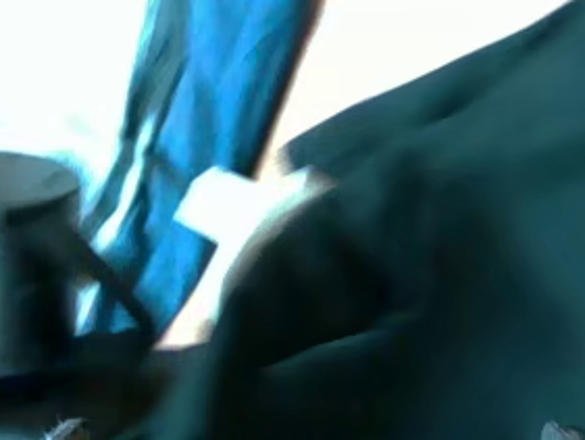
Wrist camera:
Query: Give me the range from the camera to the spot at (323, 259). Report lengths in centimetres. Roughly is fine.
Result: 26
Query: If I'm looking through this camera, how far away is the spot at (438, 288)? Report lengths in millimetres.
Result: 280
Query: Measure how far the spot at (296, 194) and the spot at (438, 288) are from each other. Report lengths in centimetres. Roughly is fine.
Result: 7
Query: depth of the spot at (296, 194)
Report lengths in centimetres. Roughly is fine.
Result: 26
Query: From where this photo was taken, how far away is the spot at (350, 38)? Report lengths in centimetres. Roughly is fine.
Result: 33
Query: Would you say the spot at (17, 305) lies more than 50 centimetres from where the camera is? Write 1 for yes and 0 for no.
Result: 0
